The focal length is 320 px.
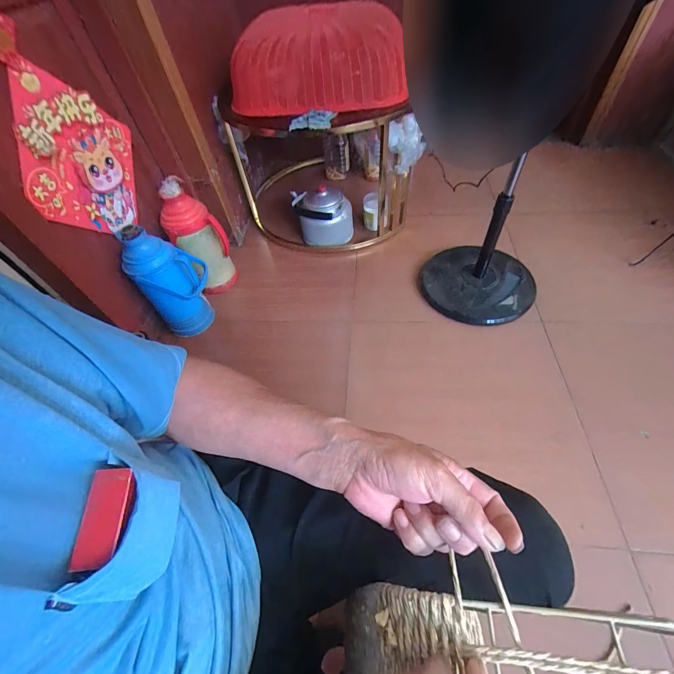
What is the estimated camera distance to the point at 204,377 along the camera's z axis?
0.339m

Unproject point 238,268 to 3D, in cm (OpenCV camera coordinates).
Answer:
(-37.2, -25.8, 120.1)

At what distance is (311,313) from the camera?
3.738 feet

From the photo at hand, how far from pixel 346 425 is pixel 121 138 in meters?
1.000

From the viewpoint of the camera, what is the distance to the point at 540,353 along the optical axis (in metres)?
0.893

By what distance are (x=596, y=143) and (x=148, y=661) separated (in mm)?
2355

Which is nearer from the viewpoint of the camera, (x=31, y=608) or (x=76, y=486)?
(x=31, y=608)

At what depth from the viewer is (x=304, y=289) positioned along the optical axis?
1.195 meters

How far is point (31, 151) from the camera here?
0.641m

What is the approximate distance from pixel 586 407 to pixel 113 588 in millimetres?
987

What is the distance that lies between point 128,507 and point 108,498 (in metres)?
0.015

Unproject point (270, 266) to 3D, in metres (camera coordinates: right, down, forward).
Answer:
(-0.256, -0.270, 1.227)

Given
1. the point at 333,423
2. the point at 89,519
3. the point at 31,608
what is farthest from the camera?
the point at 333,423

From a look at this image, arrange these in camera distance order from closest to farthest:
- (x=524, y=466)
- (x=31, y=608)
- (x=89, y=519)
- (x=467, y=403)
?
(x=31, y=608) < (x=89, y=519) < (x=524, y=466) < (x=467, y=403)

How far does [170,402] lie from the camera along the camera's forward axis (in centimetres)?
31.1

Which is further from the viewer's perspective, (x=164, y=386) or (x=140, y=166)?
(x=140, y=166)

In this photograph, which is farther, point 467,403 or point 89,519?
point 467,403

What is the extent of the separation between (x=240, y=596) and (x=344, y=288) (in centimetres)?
99.4

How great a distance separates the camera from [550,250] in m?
1.253

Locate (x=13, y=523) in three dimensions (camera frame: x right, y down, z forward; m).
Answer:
(-0.173, 0.100, 0.171)

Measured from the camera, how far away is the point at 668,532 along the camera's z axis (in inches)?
25.90

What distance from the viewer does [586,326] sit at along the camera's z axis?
93.3cm

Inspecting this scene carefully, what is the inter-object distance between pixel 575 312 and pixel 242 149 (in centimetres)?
124.0
